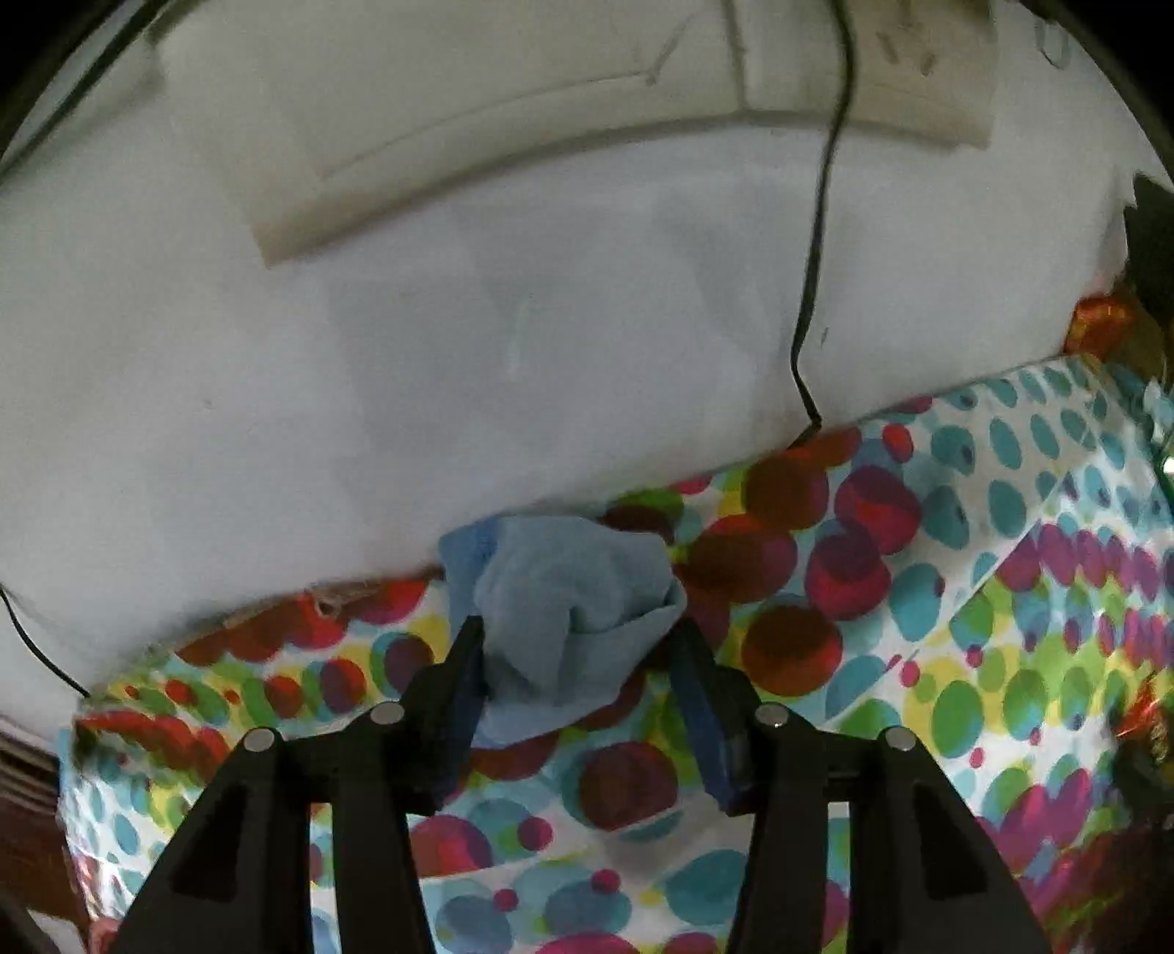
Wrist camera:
A grasp on the blue cloth requires a jaw opening of about 5.2cm.
